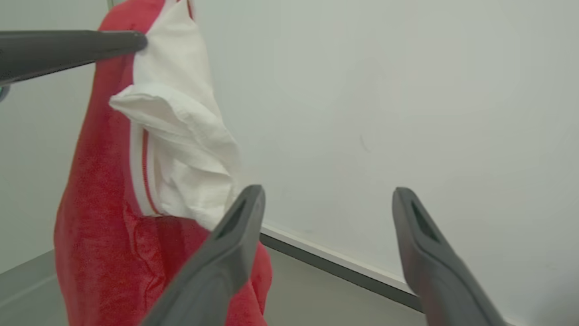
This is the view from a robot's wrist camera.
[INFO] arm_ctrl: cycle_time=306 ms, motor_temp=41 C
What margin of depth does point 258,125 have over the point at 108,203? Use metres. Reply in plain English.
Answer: Something like 0.627 m.
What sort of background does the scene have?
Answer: A plain, pale wall
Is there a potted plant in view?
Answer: No, there isn't.
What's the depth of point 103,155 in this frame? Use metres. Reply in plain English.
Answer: Around 0.192 m.
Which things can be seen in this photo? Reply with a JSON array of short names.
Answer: ["red and white fabric", "dark bar", "gripper fingers", "pale wall", "dark strip along the base of the wall"]
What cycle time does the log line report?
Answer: The log line reports a cycle time of 306 ms.
